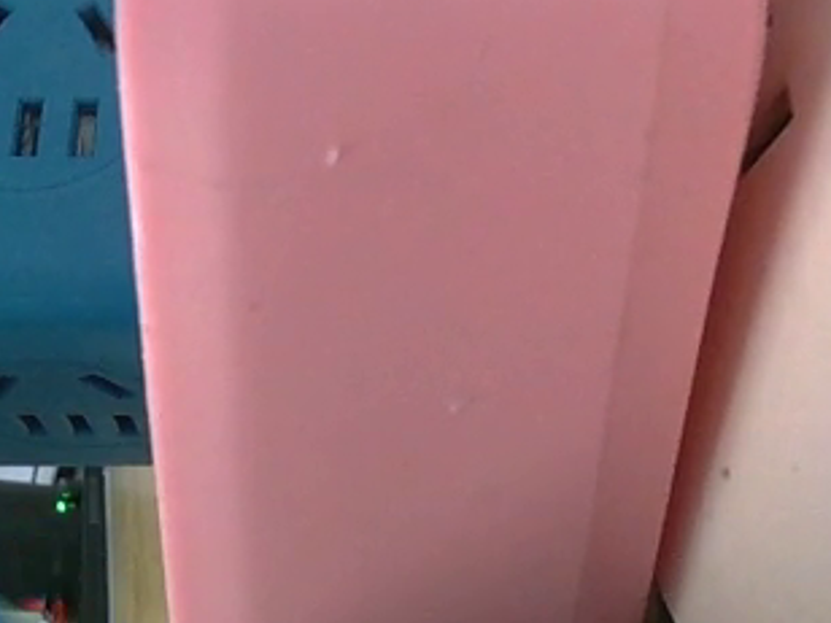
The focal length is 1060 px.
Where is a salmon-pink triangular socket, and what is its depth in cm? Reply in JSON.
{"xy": [443, 4], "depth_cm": 4.8}
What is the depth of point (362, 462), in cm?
6.0
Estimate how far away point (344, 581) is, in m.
0.065
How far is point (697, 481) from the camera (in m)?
0.068
